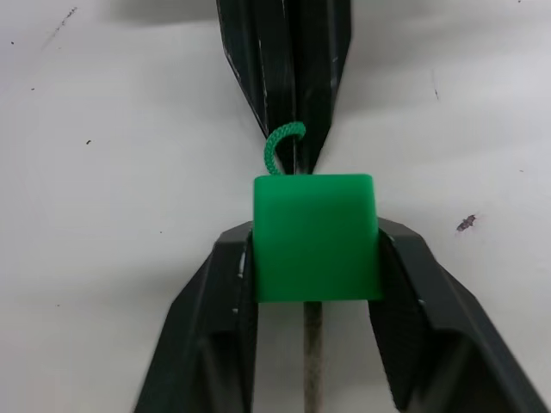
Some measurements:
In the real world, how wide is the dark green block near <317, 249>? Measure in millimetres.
28 millimetres
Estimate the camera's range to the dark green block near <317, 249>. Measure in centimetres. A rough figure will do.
8 centimetres
